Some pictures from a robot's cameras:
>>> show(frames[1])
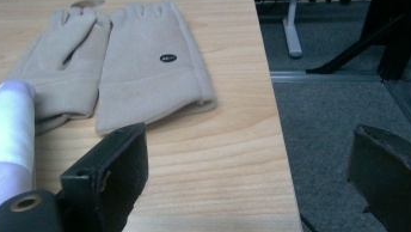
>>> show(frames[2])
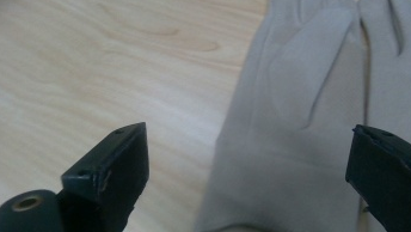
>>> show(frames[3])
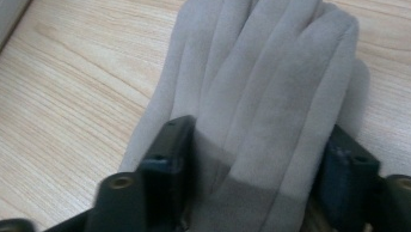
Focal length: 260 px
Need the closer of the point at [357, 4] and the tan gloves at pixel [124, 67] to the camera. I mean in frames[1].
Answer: the tan gloves at pixel [124, 67]
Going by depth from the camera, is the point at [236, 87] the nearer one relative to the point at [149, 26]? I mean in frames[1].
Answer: yes
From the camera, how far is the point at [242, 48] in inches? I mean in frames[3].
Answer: 3.6 inches
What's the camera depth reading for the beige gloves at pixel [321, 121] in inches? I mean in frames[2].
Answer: 6.2 inches
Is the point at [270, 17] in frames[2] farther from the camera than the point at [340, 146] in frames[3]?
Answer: yes
